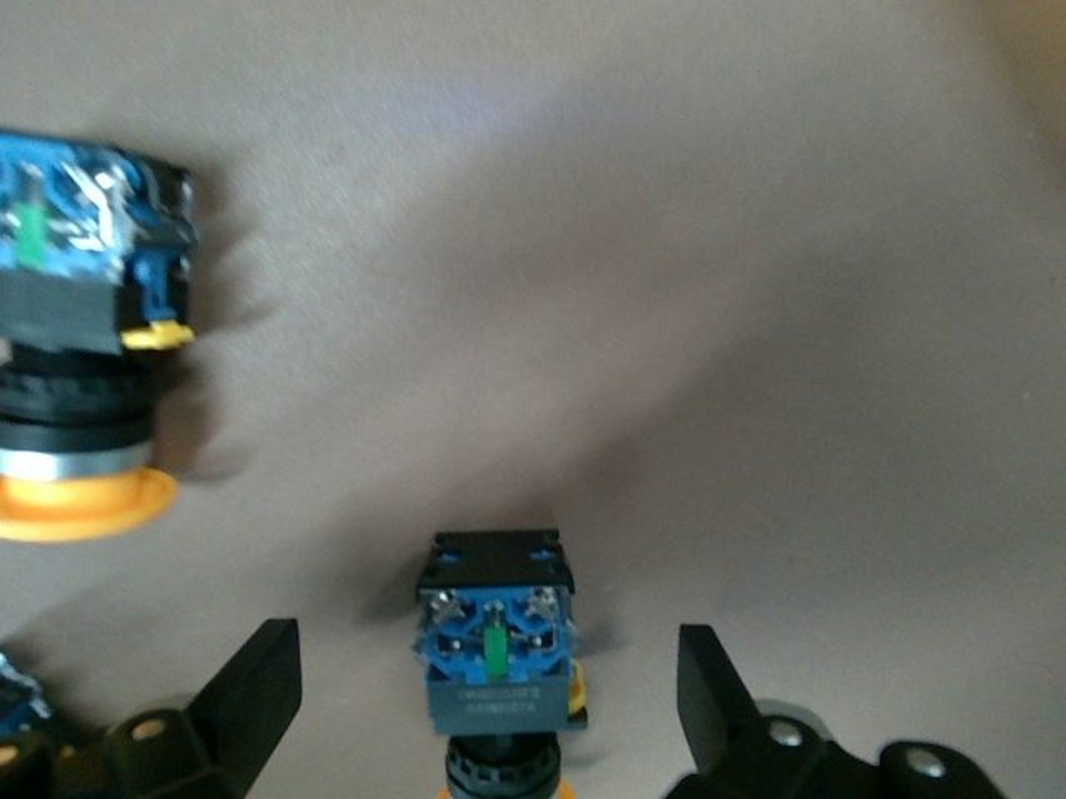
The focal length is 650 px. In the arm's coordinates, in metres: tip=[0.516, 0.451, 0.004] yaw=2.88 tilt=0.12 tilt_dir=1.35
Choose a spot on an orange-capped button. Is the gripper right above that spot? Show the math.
Orange-capped button: at (497, 651)
Going straight down, the gripper lands at: (494, 636)
Offset right in the image: about 0.002 m
Offset up in the image: about 0.009 m, after correcting for the viewing angle (in raw pixels, the point is below the landing spot)
Image right, in the arm's axes = (cos(yaw), sin(yaw)) = (cos(2.88), sin(2.88)) = (-0.966, 0.259)
Image up, in the arm's axes = (-sin(yaw), cos(yaw)) = (-0.259, -0.966)
Move = offset right * image right + offset up * image up = 0.002 * (-0.966, 0.259) + 0.009 * (-0.259, -0.966) = (-0.004, -0.008) m
Target = tip + move = (0.516, 0.451) + (-0.004, -0.008) = (0.512, 0.443) m
Length of the move = sqrt((-0.004)^2 + (-0.008)^2) = 0.009 m
Lined up (within 0.02 m)? 0.009 < 0.02, so yes
